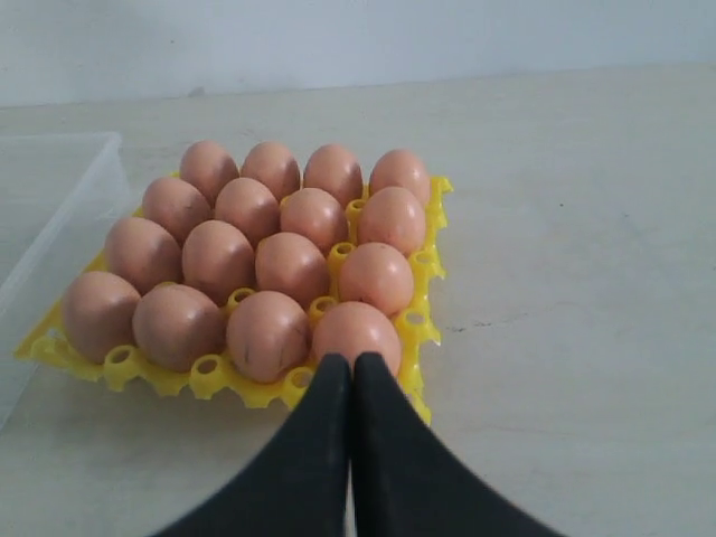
Which of the point at (293,245) and the point at (714,216) is the camera farther from?
[a] the point at (714,216)
[b] the point at (293,245)
-> [a] the point at (714,216)
Say how much deeper the point at (605,215) sits than the point at (450,376).
[a] 779 millimetres
[b] 402 millimetres
[c] 208 millimetres
[d] 107 millimetres
-> [d] 107 millimetres
Find the distance between the point at (437,373) and the camera.
[a] 320 millimetres
[b] 215 millimetres
-> [a] 320 millimetres
